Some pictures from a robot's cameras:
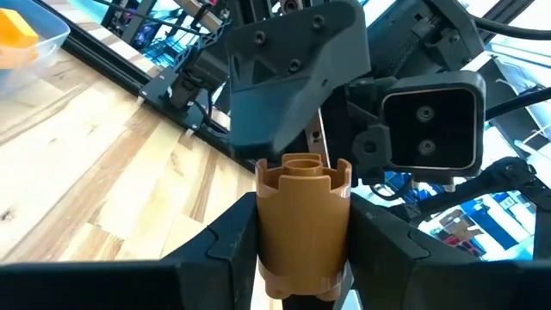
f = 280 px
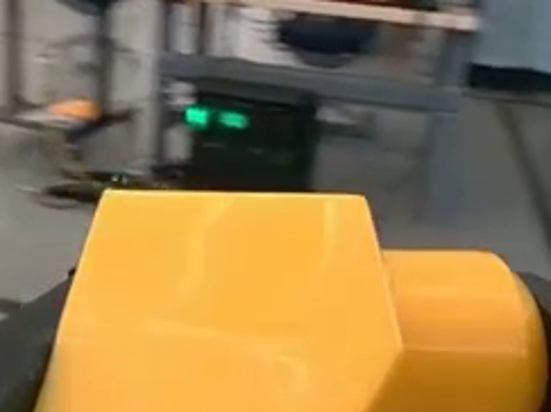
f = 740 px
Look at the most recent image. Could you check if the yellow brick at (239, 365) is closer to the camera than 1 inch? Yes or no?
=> no
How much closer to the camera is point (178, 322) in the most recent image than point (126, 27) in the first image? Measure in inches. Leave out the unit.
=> 72.6
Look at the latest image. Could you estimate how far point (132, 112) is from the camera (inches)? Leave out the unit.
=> 141.9
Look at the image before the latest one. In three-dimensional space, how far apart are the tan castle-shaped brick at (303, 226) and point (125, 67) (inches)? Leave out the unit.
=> 23.2
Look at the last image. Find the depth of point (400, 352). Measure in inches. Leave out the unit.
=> 3.3
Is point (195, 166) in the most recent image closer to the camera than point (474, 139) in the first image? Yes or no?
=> no
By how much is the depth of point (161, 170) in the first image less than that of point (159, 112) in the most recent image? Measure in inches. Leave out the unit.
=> 107.5
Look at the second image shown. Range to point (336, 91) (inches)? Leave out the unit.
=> 117.1
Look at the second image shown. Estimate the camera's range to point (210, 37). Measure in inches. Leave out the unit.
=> 126.2
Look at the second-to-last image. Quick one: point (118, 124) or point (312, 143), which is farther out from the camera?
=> point (118, 124)
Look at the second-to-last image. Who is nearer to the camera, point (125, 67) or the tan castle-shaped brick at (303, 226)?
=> tan castle-shaped brick at (303, 226)
